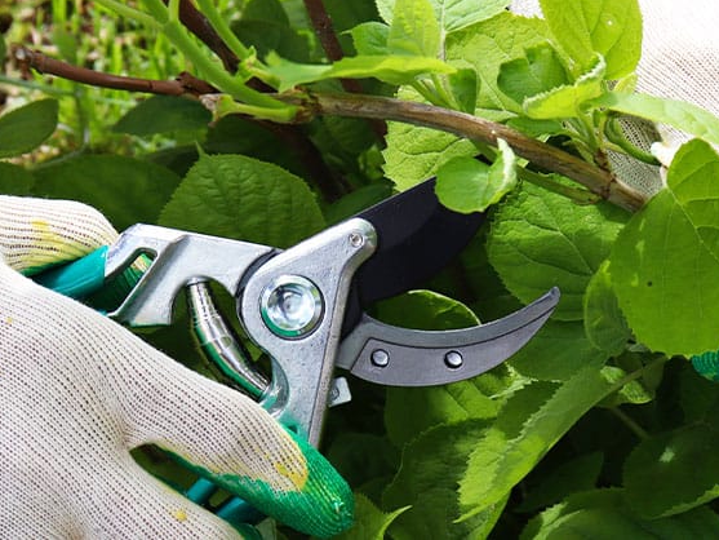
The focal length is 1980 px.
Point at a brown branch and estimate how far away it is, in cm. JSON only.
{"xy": [470, 132], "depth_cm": 54.5}
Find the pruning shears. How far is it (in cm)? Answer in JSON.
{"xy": [310, 308], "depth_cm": 56.8}
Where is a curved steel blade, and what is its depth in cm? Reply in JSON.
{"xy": [439, 348], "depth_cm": 57.5}
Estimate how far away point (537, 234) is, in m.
0.630
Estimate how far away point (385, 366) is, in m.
0.579
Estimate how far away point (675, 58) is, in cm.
59.1
